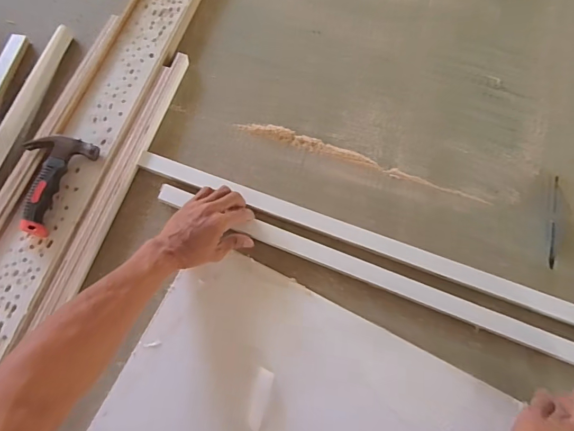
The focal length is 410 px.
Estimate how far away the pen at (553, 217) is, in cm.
65.8
